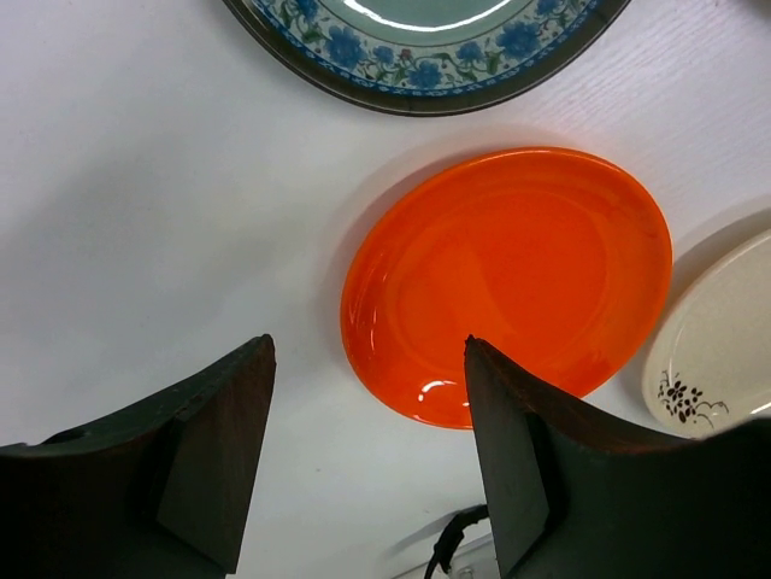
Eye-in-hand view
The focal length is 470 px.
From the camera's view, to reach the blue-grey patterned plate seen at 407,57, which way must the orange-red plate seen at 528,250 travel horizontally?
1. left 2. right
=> 1. left
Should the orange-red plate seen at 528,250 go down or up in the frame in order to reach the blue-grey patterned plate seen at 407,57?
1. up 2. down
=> 1. up
